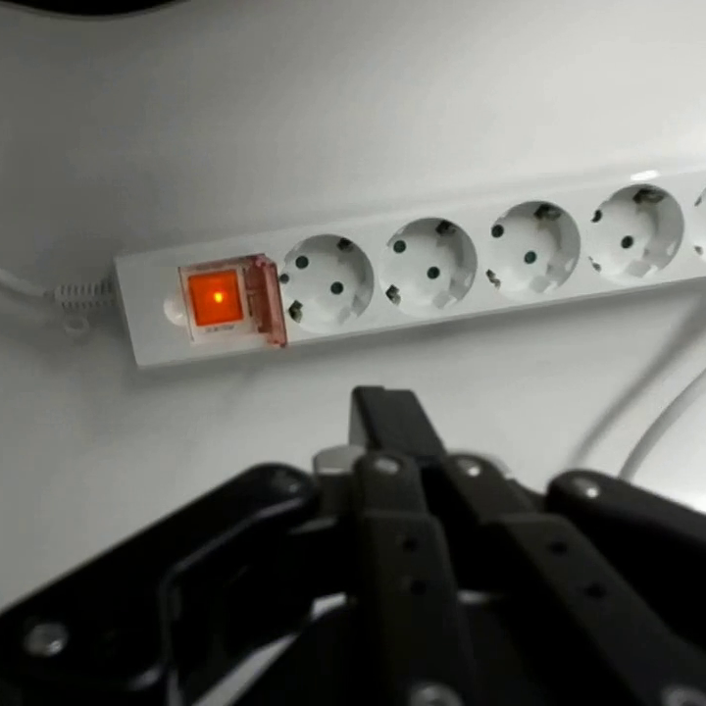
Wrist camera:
Return the name of the smaller real object: the red-orange switch or the white power strip.
red-orange switch

Which horizontal direction must the red-orange switch itself travel to be centred in the picture?
right

Moving the red-orange switch horizontally to reach the white power strip: right or left?
right

